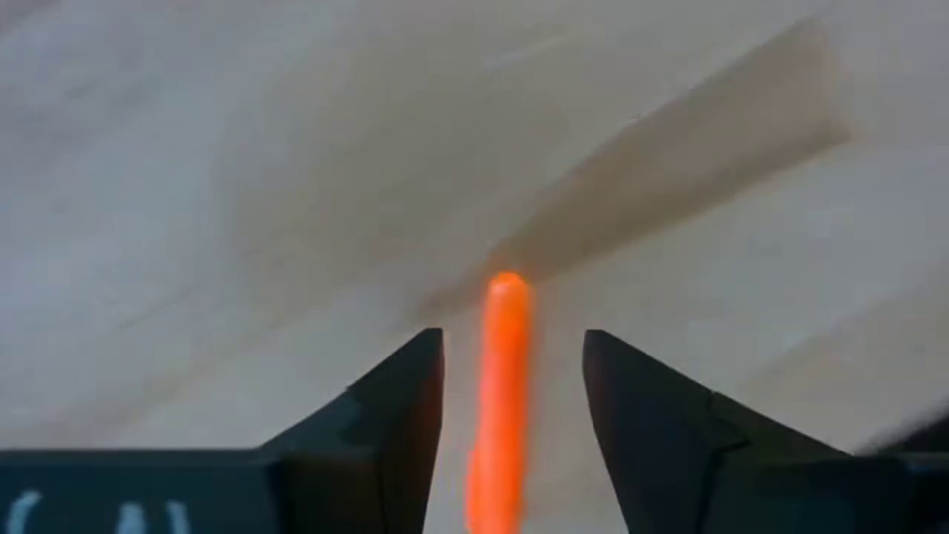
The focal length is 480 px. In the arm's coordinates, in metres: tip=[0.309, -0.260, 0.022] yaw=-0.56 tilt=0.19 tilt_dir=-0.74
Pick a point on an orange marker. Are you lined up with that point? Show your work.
Orange marker: at (504, 387)
Spot straight below the gripper: (508, 328)
Offset right in the picture: about -0.001 m
Offset up in the picture: about -0.019 m
Picture right, in the arm's axes = (cos(yaw), sin(yaw)) = (cos(-0.56), sin(-0.56)) = (0.847, -0.531)
Picture up, in the arm's axes = (-sin(yaw), cos(yaw)) = (0.531, 0.847)
Move = offset right * picture right + offset up * picture up = -0.001 * (0.847, -0.531) + (-0.019) * (0.531, 0.847) = (-0.011, -0.016) m
New position = tip + move = (0.309, -0.260) + (-0.011, -0.016) = (0.298, -0.276) m
Distance to move = sqrt((-0.011)^2 + (-0.016)^2) = 0.019 m
Lined up (within 0.02 m)? 0.019 < 0.02, so yes
